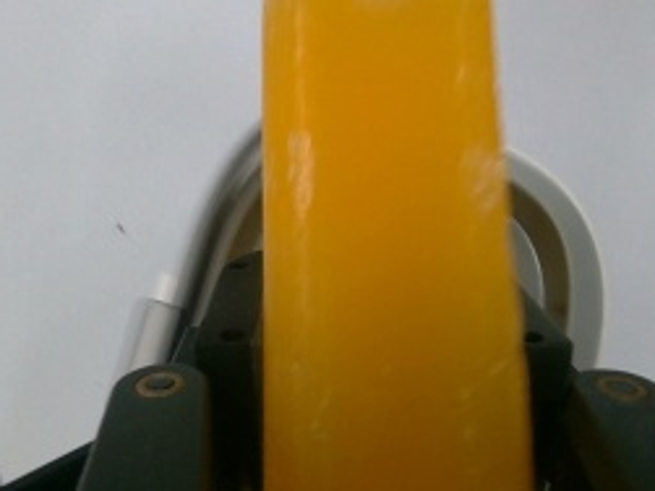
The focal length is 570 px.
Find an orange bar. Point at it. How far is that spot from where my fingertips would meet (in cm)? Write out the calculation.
Where the fingertips would meet: at (346, 289), depth ≈ 10.8 cm
Orange bar: at (395, 403), depth ≈ 7.1 cm
Ahead = object depth − fingertip depth = 7.1 − 10.8 = -3.7 cm
Right of the fingertips ≈ 0.5 cm
Down from the fingertips ≈ 1.6 cm
Distance = √(ahead² + right² + down²) = √((-3.7)² + 0.5² + 1.6²) = 4.1 cm
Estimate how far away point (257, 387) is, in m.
0.08
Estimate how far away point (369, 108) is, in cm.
7.5
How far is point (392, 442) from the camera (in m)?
0.07
